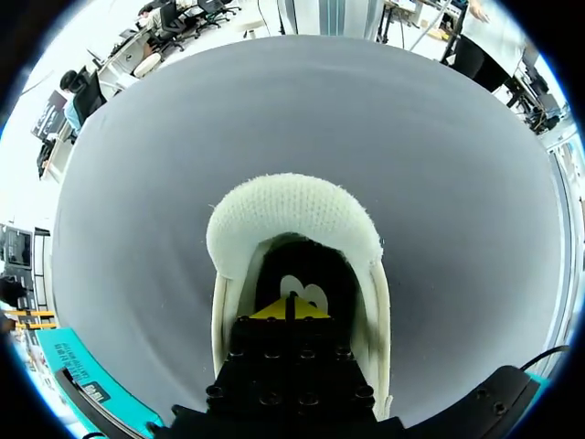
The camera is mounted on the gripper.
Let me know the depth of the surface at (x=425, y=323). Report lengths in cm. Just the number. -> 12.7
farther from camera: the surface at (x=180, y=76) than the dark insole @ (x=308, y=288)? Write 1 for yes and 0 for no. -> 1
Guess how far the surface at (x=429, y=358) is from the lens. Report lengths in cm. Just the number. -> 11.7
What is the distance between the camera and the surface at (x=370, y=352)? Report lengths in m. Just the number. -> 0.070
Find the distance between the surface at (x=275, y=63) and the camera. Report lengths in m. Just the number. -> 0.203
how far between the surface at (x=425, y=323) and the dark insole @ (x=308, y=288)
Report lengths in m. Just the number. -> 0.124
